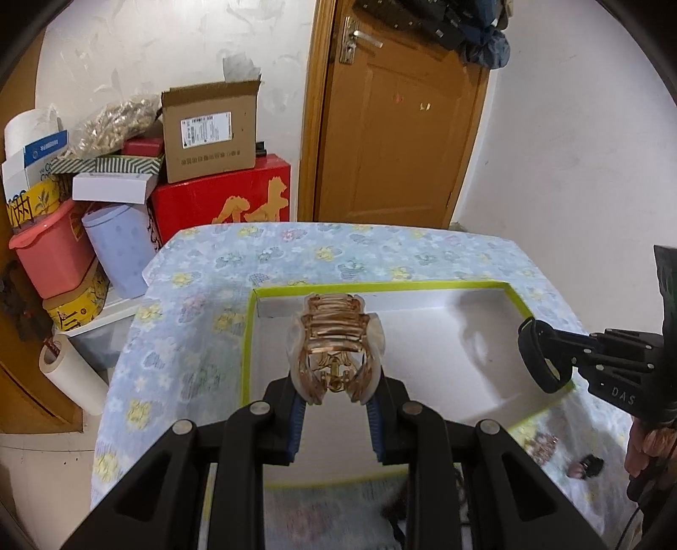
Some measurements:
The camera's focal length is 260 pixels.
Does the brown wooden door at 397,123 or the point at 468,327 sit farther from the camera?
brown wooden door at 397,123
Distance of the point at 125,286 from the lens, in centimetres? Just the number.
52.6
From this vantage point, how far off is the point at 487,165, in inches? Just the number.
43.7
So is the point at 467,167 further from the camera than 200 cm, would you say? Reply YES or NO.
NO.
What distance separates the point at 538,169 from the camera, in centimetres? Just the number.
83.6
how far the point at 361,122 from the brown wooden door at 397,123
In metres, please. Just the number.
0.171
